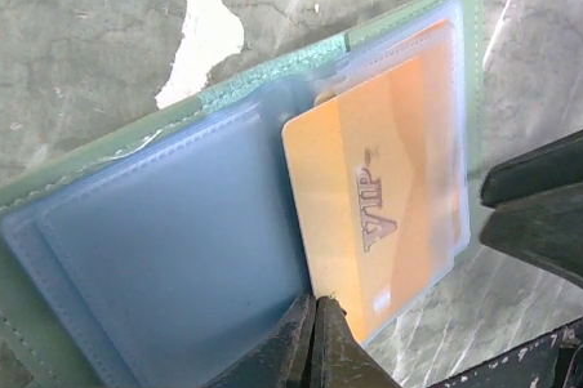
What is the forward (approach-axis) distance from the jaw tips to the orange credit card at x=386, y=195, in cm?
Close to 3.3 centimetres.
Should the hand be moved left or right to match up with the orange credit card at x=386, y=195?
Pretty sure it's right.
